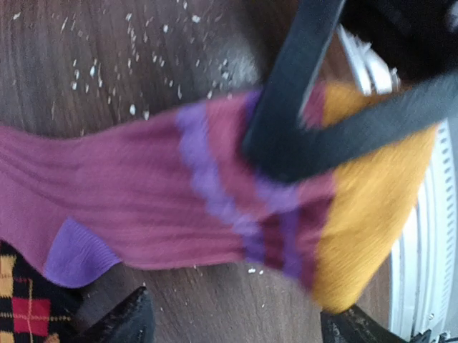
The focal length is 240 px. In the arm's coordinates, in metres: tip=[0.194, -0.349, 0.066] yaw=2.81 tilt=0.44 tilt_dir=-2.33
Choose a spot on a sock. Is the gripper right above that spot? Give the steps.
Sock: at (97, 219)
Going straight down, the gripper lands at: (220, 257)
Gap right in the image ≈ -0.076 m
Gap up in the image ≈ 0.027 m
Image right, in the arm's axes = (cos(yaw), sin(yaw)) = (cos(2.81), sin(2.81)) = (-0.946, 0.326)
Image up, in the arm's axes = (-sin(yaw), cos(yaw)) = (-0.326, -0.946)
Move = gap right × image right + gap up × image up = -0.076 × (-0.946, 0.326) + 0.027 × (-0.326, -0.946) = (0.063, -0.050) m
New position = tip + move = (0.194, -0.349) + (0.063, -0.050) = (0.257, -0.399) m
Length of the move = √(0.063² + (-0.050)²) = 0.080 m
Lined up (within 0.02 m)? 0.080 ≥ 0.02, so no
